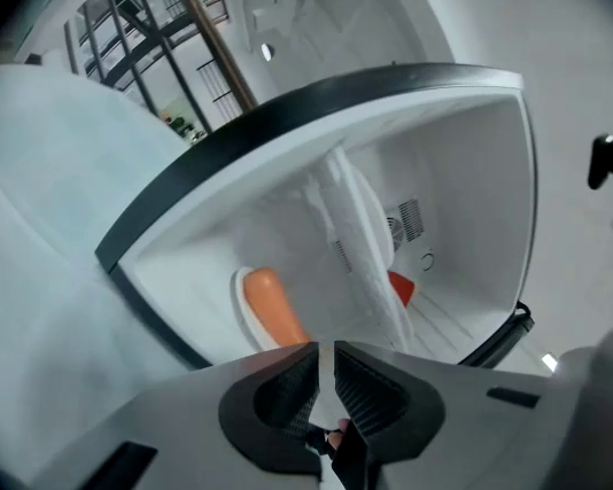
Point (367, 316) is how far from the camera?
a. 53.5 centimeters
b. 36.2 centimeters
b.
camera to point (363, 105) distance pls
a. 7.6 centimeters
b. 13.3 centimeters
a.
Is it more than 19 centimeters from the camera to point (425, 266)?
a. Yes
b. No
a.
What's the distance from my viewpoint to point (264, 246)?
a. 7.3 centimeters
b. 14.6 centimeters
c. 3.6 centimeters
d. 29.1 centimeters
d.
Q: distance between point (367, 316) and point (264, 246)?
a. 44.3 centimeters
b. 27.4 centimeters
b.
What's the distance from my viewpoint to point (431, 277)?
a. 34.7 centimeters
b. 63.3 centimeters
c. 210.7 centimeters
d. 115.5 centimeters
a.
